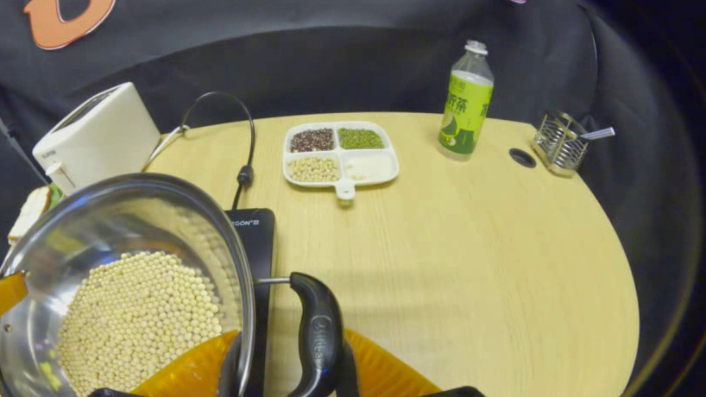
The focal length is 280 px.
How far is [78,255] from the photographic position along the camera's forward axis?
0.159 meters

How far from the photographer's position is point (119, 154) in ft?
0.990

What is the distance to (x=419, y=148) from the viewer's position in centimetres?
43.9

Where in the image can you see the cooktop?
(254,255)

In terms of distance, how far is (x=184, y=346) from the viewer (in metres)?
0.142

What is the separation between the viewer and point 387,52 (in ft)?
1.689

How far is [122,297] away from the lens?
158 millimetres

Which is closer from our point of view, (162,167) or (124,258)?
(124,258)

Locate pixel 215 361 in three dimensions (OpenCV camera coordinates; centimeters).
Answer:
(-5.5, 7.9, 8.7)

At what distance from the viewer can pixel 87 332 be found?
125 millimetres

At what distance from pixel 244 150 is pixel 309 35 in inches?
11.96

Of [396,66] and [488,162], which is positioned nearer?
[488,162]

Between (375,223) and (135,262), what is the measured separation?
25.9cm

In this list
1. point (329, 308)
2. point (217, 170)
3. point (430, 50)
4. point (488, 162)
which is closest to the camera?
point (329, 308)

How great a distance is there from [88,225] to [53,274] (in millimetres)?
77

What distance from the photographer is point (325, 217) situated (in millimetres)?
325

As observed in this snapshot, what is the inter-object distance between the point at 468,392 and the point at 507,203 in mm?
353

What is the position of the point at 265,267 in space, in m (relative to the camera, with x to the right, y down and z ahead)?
(-0.070, 0.064, 0.210)
